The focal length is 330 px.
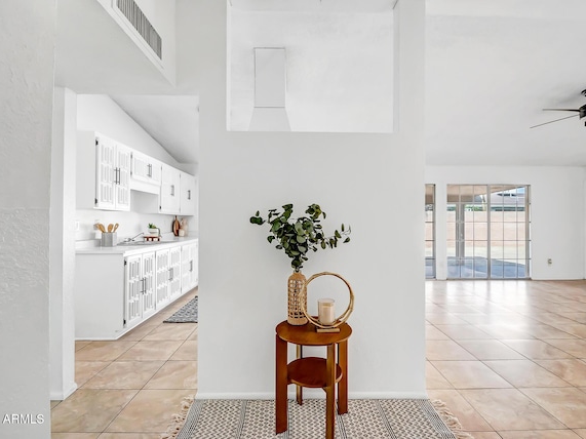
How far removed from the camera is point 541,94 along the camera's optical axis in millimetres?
4276

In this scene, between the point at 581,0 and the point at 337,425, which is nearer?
the point at 337,425

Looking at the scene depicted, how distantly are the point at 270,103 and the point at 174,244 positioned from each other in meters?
2.55

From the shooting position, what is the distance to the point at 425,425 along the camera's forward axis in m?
1.92

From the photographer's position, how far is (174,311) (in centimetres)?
441

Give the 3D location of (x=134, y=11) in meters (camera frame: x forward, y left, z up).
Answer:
(1.68, 0.79, 1.04)

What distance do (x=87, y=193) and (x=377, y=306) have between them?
302 cm

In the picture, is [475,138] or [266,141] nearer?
[266,141]

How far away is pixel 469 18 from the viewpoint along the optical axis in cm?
308

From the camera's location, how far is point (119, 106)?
4573 millimetres

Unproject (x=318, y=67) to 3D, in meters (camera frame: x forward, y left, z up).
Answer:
(3.68, -0.29, 1.69)

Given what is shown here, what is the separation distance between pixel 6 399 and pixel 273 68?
330 centimetres

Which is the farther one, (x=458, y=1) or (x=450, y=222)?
(x=450, y=222)

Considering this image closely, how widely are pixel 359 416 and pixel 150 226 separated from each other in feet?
13.5

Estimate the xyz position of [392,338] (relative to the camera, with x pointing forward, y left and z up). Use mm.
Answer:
(2208, -665, -798)

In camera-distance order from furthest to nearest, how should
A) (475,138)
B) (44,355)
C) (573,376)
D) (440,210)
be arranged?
(440,210) → (475,138) → (573,376) → (44,355)

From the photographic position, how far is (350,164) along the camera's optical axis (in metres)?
2.23

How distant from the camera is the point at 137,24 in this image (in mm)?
1710

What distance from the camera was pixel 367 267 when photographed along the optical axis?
87.5 inches

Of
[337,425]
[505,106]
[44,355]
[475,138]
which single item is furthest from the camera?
[475,138]

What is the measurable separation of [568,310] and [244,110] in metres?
5.18

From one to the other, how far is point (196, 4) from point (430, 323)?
387cm

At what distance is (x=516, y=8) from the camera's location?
9.01ft
